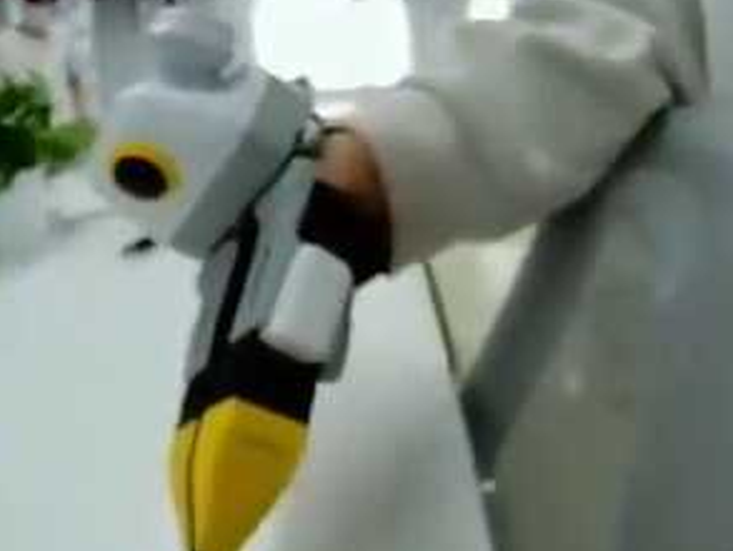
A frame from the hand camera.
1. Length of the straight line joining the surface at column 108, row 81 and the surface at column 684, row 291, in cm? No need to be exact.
529
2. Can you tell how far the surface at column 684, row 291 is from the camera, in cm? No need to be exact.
20
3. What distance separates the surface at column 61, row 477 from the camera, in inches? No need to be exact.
9
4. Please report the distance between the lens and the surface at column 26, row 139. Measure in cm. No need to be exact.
64
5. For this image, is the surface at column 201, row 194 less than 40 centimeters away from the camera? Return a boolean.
true
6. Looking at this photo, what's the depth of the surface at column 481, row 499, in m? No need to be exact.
0.23
